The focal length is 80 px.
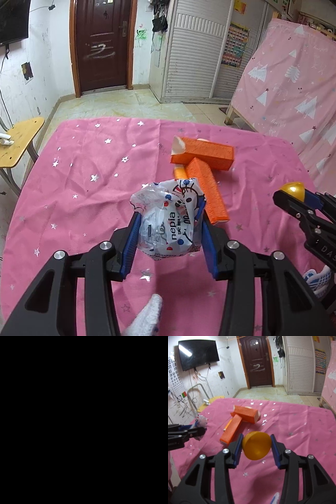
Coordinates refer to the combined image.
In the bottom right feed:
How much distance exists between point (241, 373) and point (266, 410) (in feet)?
8.12

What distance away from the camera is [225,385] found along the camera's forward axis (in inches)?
68.51

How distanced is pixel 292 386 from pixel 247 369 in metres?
1.46

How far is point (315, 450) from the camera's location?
124 mm

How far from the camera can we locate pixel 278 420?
217mm

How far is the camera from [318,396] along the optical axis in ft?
5.07

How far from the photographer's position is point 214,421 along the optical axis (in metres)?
0.27

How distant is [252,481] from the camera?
4.52 inches

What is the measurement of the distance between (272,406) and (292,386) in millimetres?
1828

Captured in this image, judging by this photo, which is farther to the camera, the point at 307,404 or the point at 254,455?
the point at 307,404

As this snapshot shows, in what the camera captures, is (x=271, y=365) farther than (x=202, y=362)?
Yes

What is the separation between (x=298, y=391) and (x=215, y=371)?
80.45 inches

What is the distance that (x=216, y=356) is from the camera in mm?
1142

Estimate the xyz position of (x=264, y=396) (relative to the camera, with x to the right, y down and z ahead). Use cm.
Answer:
(32.8, -61.4, 197.1)

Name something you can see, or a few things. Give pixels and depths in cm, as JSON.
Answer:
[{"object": "yellow dome-shaped lid", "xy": [256, 446], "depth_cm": 10.1}, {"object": "wrapper", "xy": [201, 420], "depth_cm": 15.2}]

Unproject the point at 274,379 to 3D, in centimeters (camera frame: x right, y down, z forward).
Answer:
(70.4, -127.6, 219.3)

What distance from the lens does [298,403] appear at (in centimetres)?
148.6
